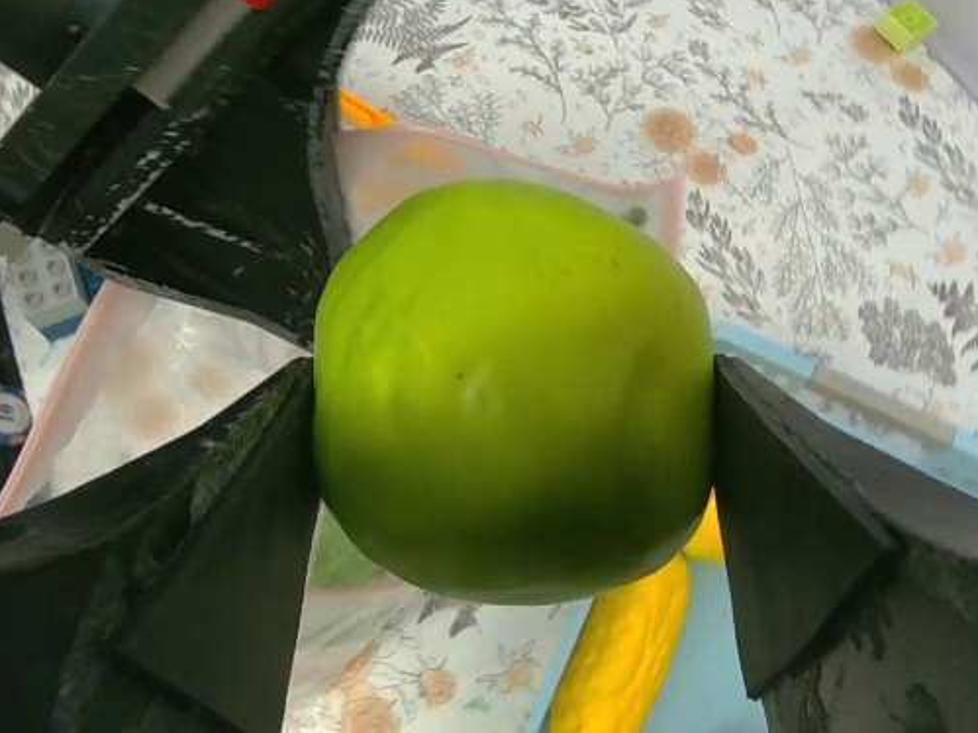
* **width of the green fruit:** 59 millimeters
* **the green fruit distance from viewpoint:** 113 millimeters
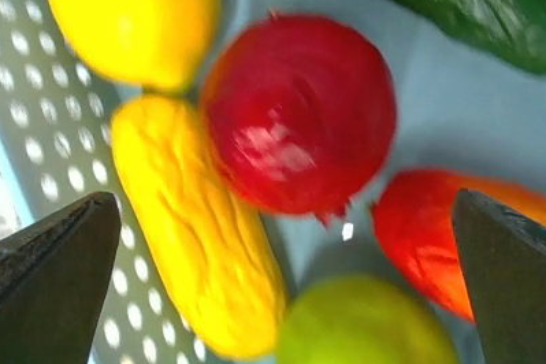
* **width of the red apple:** 70 millimeters
* **the red apple distance from viewpoint:** 197 millimeters
